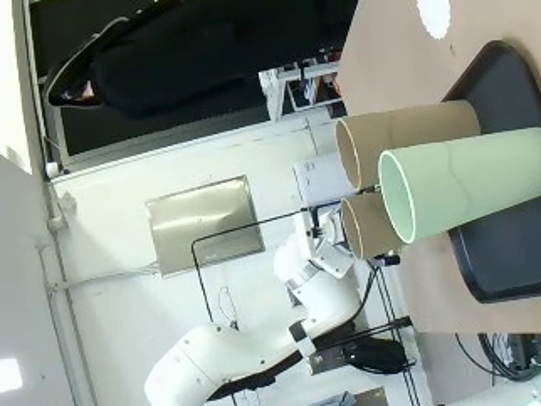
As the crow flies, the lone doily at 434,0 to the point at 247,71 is 203 cm.
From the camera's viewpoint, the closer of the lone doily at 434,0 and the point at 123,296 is the lone doily at 434,0.
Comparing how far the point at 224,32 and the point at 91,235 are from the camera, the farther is the point at 91,235.
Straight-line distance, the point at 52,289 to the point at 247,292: 136 cm.
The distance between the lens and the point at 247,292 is 427 cm.
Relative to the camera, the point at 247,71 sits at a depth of 269 cm.
